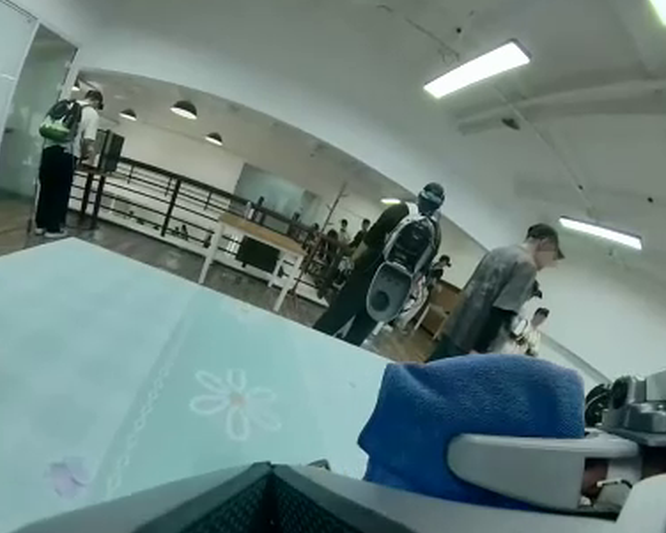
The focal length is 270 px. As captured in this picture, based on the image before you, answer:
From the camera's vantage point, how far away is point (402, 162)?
4.254 m

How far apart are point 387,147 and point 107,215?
14.101 ft

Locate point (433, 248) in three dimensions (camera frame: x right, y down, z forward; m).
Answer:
(0.775, -0.152, 2.138)

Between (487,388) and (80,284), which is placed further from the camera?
(80,284)

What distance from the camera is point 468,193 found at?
4.648 meters

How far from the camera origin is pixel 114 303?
41.9 centimetres

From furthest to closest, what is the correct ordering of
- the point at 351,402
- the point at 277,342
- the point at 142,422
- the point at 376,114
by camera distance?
the point at 376,114 → the point at 277,342 → the point at 351,402 → the point at 142,422

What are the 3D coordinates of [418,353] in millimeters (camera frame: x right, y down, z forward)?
(1546, 1452, 4554)

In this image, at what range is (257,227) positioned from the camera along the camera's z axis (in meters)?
3.332

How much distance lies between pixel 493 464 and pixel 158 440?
0.319 meters

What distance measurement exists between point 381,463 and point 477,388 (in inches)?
3.21

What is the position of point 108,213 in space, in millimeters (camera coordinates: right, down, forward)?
(-3321, -1019, 3298)

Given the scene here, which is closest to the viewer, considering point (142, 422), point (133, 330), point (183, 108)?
point (142, 422)

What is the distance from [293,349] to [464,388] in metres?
0.529

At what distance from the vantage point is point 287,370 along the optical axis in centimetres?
52.6

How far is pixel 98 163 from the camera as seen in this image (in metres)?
2.201

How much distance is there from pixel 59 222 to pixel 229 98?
2690mm

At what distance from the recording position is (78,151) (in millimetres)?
1887

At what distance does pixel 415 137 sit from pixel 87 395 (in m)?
4.799

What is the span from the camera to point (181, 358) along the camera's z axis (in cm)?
38.1

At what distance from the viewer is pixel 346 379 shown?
621 millimetres

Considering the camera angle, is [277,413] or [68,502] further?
[277,413]

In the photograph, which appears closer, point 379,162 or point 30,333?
point 30,333
